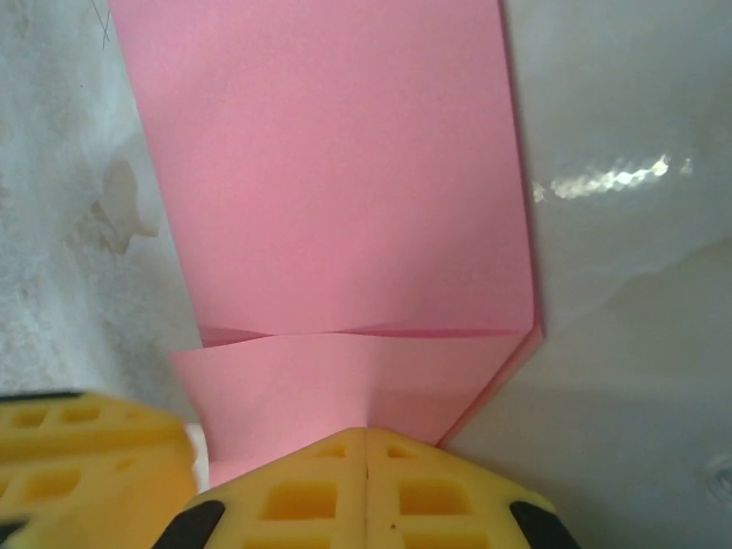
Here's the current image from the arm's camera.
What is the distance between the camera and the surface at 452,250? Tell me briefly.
Approximately 2.8 in.
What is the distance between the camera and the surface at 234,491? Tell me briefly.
Approximately 2.6 in.
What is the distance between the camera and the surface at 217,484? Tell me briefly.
Approximately 5.6 in.
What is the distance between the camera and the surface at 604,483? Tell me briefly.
Approximately 2.5 in.
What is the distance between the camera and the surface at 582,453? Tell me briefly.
Approximately 2.6 in.
